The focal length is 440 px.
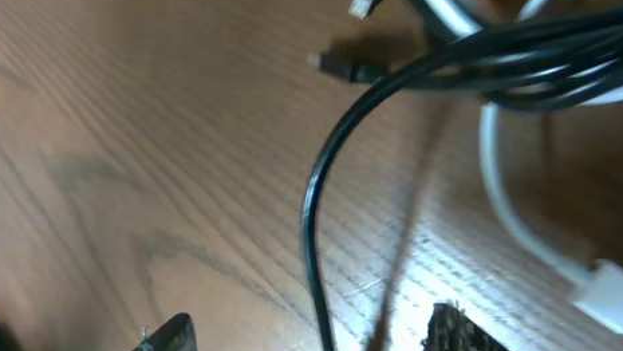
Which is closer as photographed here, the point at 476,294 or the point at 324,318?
the point at 476,294

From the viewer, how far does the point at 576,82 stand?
110 millimetres

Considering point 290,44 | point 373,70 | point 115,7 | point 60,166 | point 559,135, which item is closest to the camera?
point 559,135

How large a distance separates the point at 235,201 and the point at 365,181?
0.214ft

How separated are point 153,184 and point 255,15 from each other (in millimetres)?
102

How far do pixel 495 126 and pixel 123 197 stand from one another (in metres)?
0.20

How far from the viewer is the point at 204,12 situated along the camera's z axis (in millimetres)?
205

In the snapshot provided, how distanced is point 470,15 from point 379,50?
3.9cm

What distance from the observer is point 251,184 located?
0.621 feet

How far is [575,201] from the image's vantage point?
122 mm

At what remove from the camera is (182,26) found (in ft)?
0.70

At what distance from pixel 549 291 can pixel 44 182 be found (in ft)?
1.01

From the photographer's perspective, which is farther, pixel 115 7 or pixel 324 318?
pixel 115 7

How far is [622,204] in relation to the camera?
116 mm

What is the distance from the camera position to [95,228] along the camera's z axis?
26.0 centimetres

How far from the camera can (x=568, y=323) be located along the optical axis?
12.2 cm

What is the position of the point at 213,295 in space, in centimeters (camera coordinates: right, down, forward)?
(-4.7, 5.7, 20.3)

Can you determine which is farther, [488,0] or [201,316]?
[201,316]

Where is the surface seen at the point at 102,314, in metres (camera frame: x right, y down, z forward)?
(-0.128, 0.085, 0.257)

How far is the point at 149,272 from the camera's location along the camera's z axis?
231 mm

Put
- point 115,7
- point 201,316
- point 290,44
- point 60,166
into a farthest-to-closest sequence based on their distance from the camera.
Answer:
point 60,166 > point 115,7 > point 201,316 > point 290,44

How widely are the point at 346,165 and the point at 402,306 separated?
0.05m

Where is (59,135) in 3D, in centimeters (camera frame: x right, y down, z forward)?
(-16.7, -2.6, 28.4)
